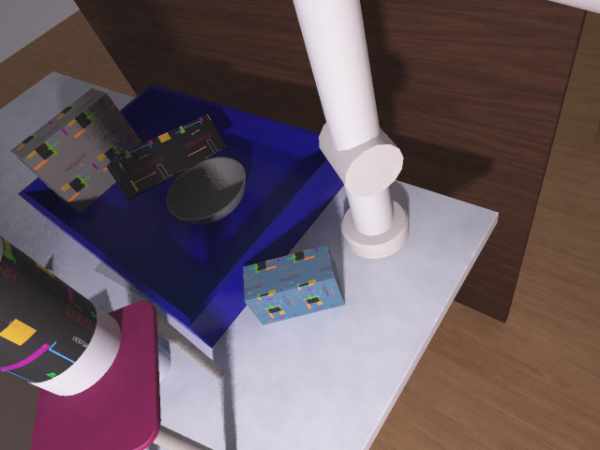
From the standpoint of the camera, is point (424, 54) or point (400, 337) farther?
point (424, 54)

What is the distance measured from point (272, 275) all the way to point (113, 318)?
0.214m

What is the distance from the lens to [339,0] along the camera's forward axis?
0.370m

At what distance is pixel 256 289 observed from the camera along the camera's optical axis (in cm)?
58.0

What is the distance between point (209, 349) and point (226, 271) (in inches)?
5.33

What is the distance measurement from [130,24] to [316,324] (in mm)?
1226

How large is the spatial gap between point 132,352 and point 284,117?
91.4 centimetres

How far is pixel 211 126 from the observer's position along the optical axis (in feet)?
2.575

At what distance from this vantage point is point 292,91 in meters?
1.094

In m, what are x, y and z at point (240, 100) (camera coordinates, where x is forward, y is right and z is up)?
(1.288, -0.184, 0.384)

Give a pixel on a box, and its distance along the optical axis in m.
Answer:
(165,157), 0.720 m

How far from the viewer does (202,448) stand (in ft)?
1.453

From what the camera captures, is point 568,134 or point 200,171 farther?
point 568,134

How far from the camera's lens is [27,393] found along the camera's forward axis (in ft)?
4.045

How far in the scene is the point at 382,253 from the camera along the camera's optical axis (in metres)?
0.634

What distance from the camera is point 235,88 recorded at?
49.29 inches

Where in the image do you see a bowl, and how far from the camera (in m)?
(207, 190), 0.844 m

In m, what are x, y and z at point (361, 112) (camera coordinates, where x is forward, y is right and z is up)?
(0.462, 0.068, 0.125)

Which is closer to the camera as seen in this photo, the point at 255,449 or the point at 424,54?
the point at 255,449
